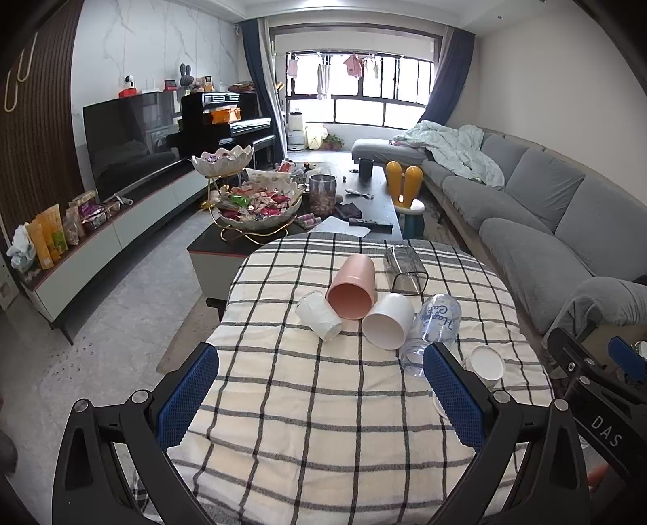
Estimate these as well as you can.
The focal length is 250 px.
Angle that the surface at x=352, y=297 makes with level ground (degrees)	78
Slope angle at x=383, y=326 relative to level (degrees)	88
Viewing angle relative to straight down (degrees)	54
